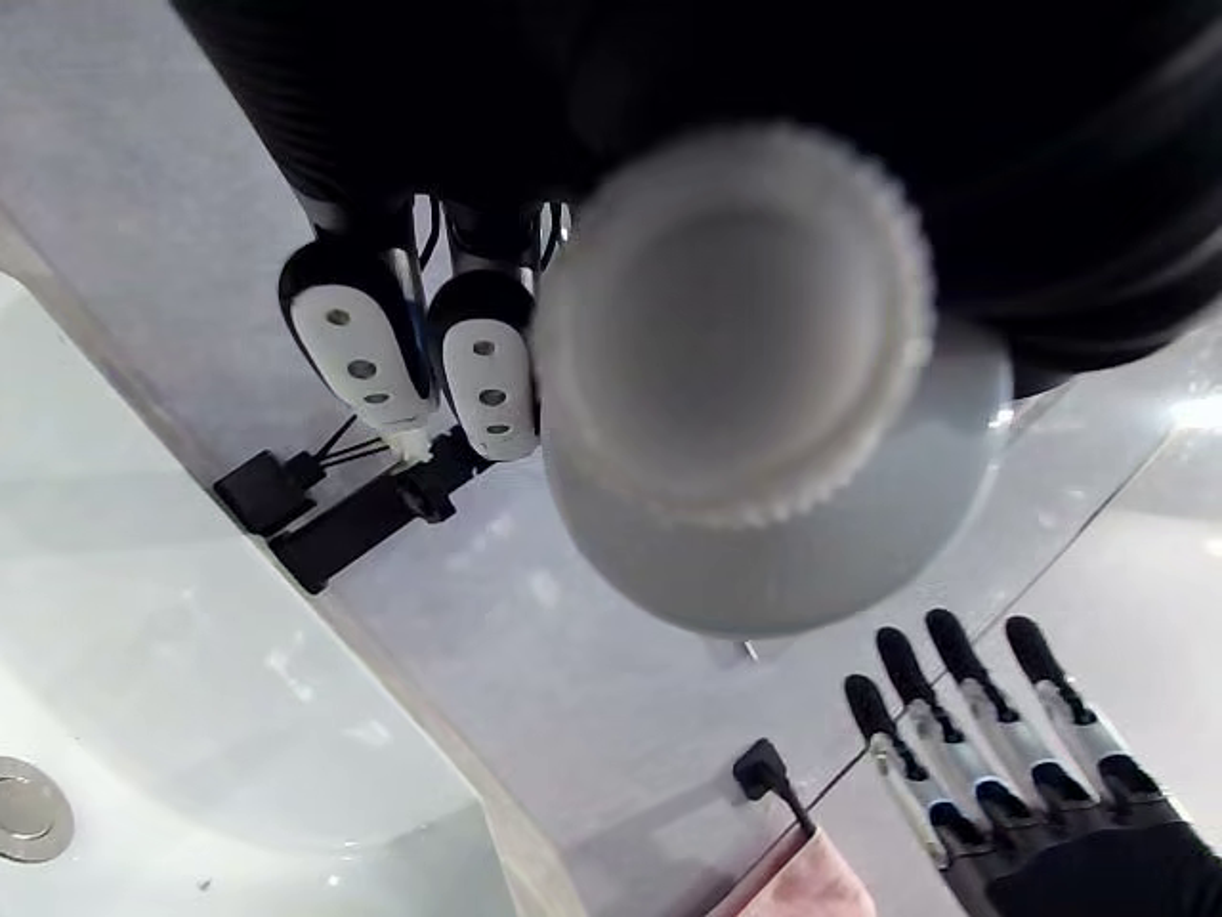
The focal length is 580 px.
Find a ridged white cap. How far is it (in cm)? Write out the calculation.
Pixel: (736, 316)
Endpoints: (641, 500), (831, 139)
Span in the image = √((831 − 641)² + (500 − 139)²) = 408 px
True span ≈ 3.8 cm
Depth = focal length × true span ÷ span in the image = 580 × 3.8 ÷ 408 = 5.4 cm
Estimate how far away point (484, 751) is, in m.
0.51
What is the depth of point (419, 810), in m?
0.39
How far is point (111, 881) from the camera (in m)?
0.29
